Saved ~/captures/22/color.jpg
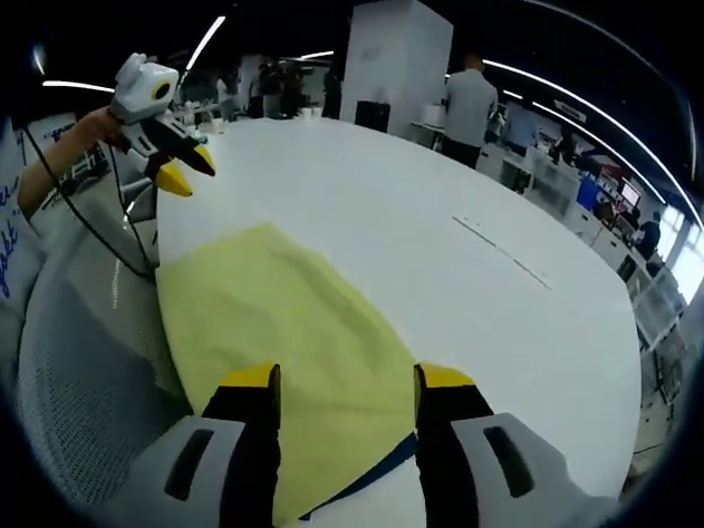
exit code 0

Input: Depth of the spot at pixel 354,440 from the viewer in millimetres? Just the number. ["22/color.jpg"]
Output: 158
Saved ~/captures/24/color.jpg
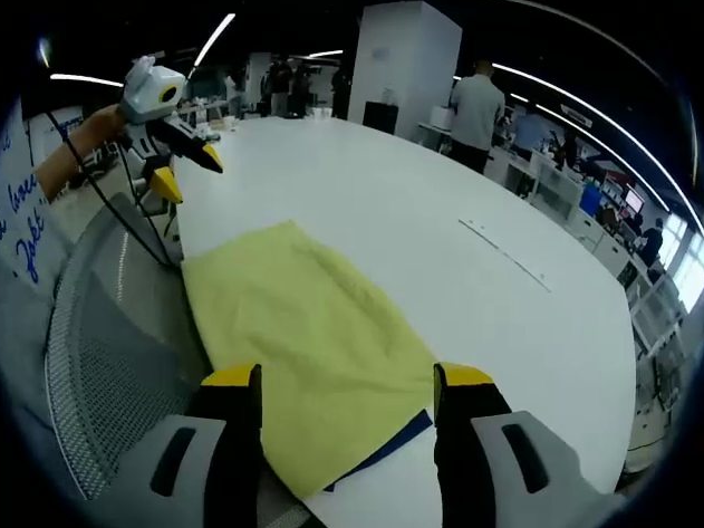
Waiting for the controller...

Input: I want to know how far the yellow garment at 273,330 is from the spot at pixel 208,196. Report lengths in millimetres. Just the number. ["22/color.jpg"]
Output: 412
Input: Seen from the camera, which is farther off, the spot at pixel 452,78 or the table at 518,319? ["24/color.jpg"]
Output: spot at pixel 452,78
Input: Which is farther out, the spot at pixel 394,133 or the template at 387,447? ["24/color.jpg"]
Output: spot at pixel 394,133
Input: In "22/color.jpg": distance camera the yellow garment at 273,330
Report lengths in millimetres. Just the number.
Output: 234
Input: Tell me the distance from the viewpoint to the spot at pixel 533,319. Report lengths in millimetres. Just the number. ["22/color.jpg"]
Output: 297
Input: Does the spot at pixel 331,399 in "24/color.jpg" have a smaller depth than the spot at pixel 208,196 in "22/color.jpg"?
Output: Yes.
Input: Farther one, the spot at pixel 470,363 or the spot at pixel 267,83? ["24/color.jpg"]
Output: spot at pixel 267,83
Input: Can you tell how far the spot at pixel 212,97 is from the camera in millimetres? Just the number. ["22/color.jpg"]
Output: 3696
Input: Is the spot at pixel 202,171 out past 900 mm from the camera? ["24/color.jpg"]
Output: No.
